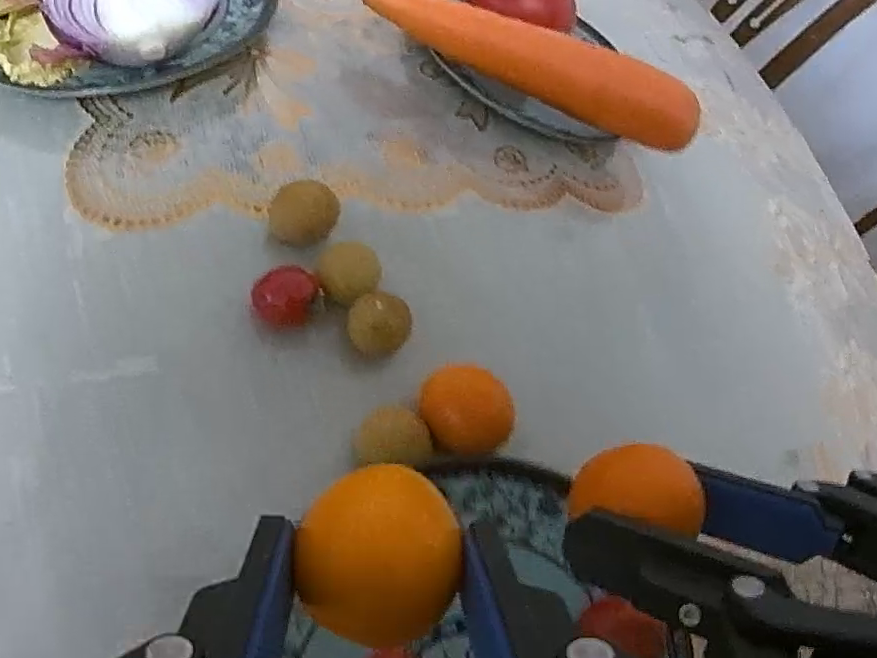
The orange seen at (377, 555) is the goal: which vertical direction on screen gets the plate seen at (249, 0) there? -> down
Which side of the image would the plate seen at (249, 0) move toward on its way to the carrot, the left or the right? -> right
To get to the carrot, must the orange seen at (377, 555) move right or left in the picture? -> right
